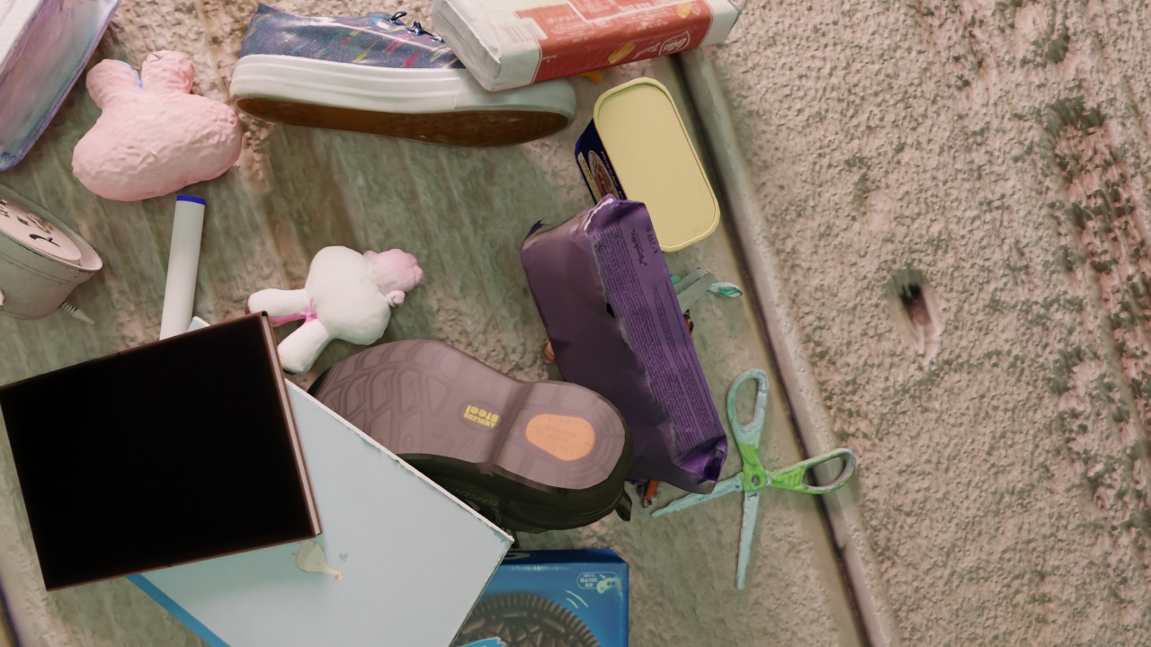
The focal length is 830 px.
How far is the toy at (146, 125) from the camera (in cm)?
56.0
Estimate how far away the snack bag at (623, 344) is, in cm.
56.1
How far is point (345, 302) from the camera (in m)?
0.559
